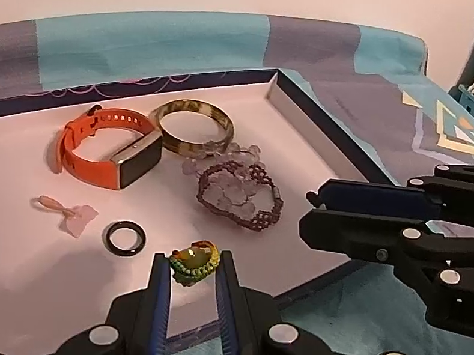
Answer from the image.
Ignore everything else; how wide is the orange watch, in millimetres? 67 mm.
What's the camera depth reading for the orange watch, in millimetres? 216 mm.
